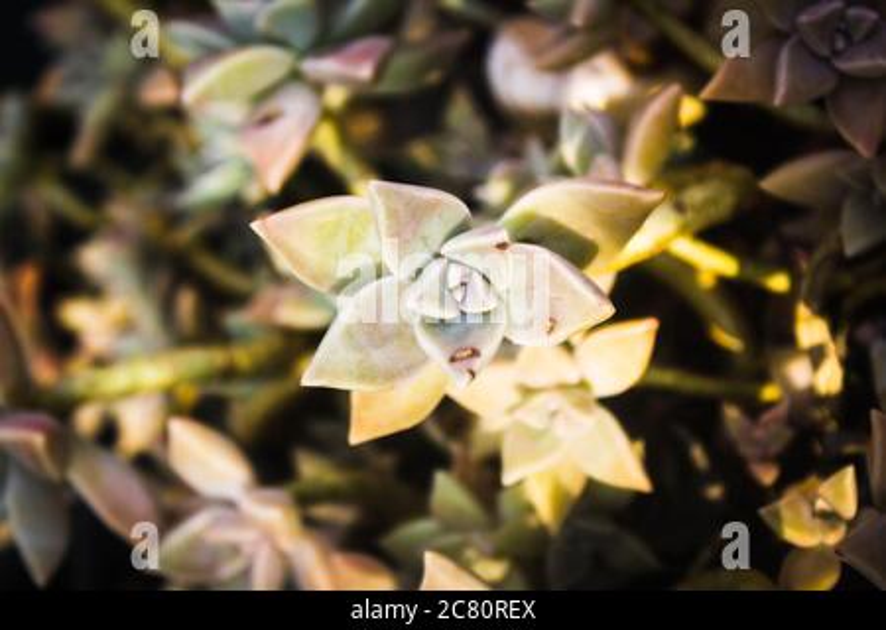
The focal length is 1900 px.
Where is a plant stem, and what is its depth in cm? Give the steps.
Location: (170, 371)
Opposite edges: (34, 396), (296, 345)
Apparent size = √((296 − 34)² + (396 − 345)²) = 267 px
Real size ≈ 5.9 cm
Depth = focal length × real size / apparent size = 1900 × 5.9 / 267 = 42.0 cm
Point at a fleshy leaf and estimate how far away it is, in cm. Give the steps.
Location: (581, 219)
Opposite edges: (501, 223), (662, 199)
Apparent size = √((662 − 501)² + (223 − 199)²) = 163 px
Real size ≈ 2.9 cm
Depth = focal length × real size / apparent size = 1900 × 2.9 / 163 = 33.8 cm
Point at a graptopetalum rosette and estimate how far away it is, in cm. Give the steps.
Location: (445, 282)
Opposite edges: (339, 310), (658, 199)
Apparent size = √((658 − 339)² + (310 − 199)²) = 338 px
Real size ≈ 6.1 cm
Depth = focal length × real size / apparent size = 1900 × 6.1 / 338 = 34.3 cm
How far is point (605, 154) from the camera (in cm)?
36.9
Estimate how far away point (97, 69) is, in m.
0.503
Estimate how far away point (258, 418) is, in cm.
43.0
